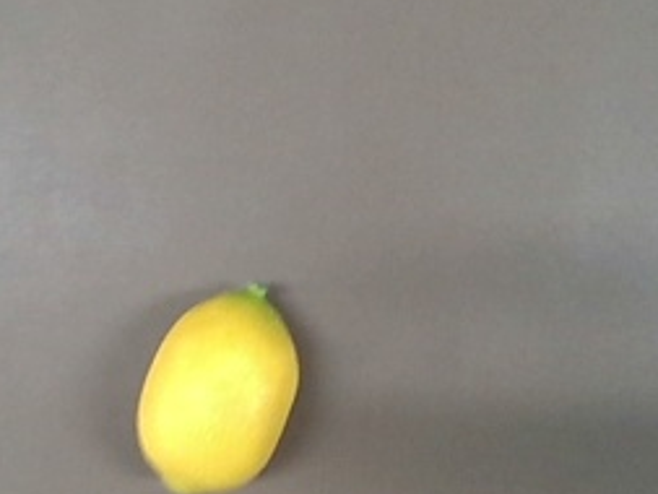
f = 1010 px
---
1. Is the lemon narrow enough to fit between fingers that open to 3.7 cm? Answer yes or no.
no
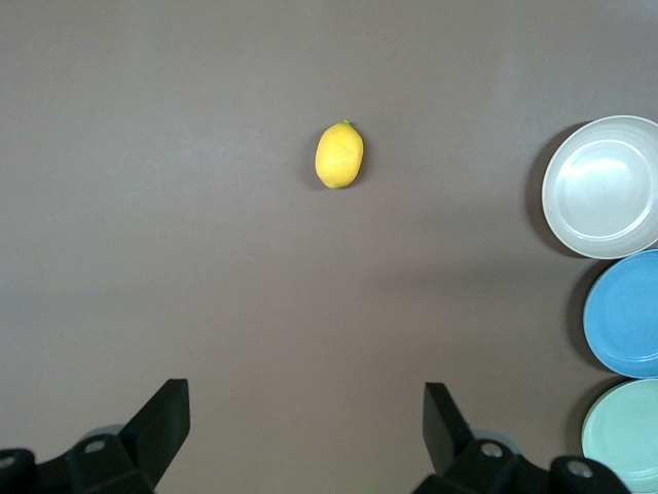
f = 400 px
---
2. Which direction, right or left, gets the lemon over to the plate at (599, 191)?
right
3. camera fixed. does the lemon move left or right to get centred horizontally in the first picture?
right
